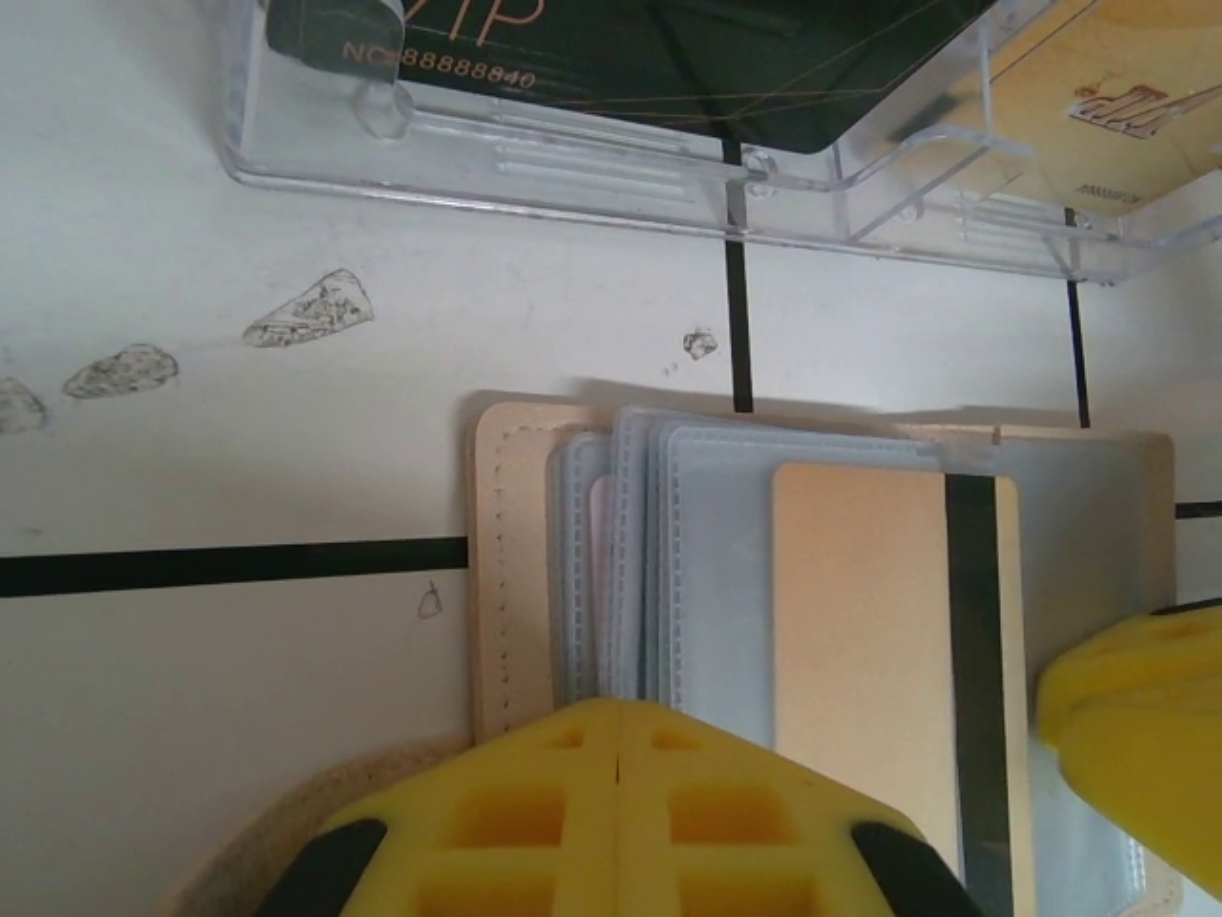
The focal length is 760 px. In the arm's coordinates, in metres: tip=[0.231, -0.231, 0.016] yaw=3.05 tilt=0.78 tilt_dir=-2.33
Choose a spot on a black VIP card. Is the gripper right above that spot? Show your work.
Black VIP card: pixel (632, 39)
Where the gripper would land: (580, 723)
Offset right in the image ≈ -0.003 m
Offset up in the image ≈ 0.087 m
Image right, in the arm's axes = (cos(yaw), sin(yaw)) = (cos(3.05), sin(3.05)) = (-0.996, 0.091)
Image up, in the arm's axes = (-sin(yaw), cos(yaw)) = (-0.091, -0.996)
Move = offset right * image right + offset up * image up = -0.003 * (-0.996, 0.091) + 0.087 * (-0.091, -0.996) = (-0.005, -0.087) m
Goal = tip + move = (0.231, -0.231) + (-0.005, -0.087) = (0.226, -0.318) m
Distance to move = sqrt((-0.005)^2 + (-0.087)^2) = 0.087 m
Lined up (within 0.02 m)? 0.087 >= 0.02, so no
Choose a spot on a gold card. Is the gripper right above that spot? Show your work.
Gold card: pixel (863, 650)
Where the gripper would land: (580, 723)
Offset right in the image ≈ 0.038 m
Offset up in the image ≈ 0.009 m
Image right, in the arm's axes = (cos(yaw), sin(yaw)) = (cos(3.05), sin(3.05)) = (-0.996, 0.091)
Image up, in the arm's axes = (-sin(yaw), cos(yaw)) = (-0.091, -0.996)
Move = offset right * image right + offset up * image up = 0.038 * (-0.996, 0.091) + 0.009 * (-0.091, -0.996) = (-0.039, -0.006) m
Goal = tip + move = (0.231, -0.231) + (-0.039, -0.006) = (0.192, -0.237) m
Distance to move = sqrt((-0.039)^2 + (-0.006)^2) = 0.039 m
Lined up (within 0.02 m)? 0.039 >= 0.02, so no
